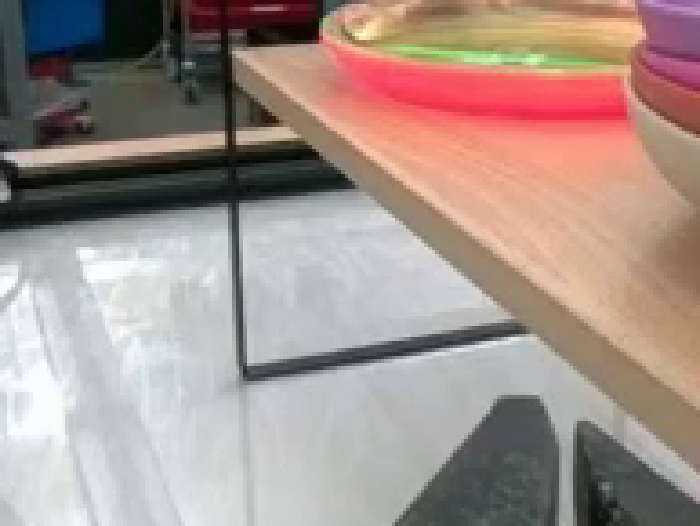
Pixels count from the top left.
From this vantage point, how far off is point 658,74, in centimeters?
21.1 centimeters
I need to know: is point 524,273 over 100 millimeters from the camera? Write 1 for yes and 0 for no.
1
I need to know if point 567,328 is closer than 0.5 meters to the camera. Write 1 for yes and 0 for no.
1
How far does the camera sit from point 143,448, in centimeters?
46.3 centimeters
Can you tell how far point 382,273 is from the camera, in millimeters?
618 millimeters
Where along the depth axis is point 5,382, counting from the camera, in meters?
0.515 meters
